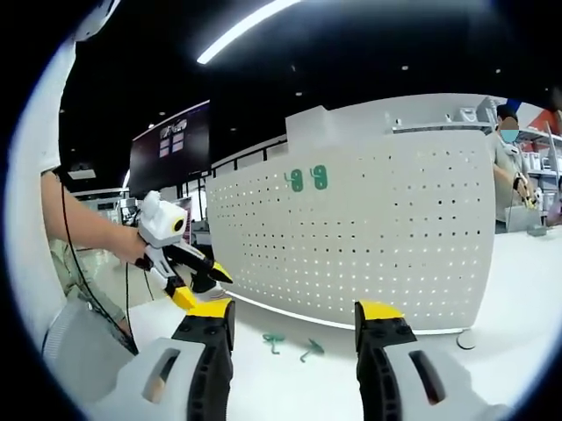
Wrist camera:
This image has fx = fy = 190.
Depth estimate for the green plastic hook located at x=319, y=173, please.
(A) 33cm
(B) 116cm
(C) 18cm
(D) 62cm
(A)

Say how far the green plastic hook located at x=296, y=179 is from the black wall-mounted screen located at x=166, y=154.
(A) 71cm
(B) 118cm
(A)

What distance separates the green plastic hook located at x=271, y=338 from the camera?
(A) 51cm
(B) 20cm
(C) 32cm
(C)

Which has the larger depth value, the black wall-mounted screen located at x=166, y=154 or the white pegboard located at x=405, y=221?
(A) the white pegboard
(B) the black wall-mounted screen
(B)

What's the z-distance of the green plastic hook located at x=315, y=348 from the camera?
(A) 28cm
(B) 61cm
(A)

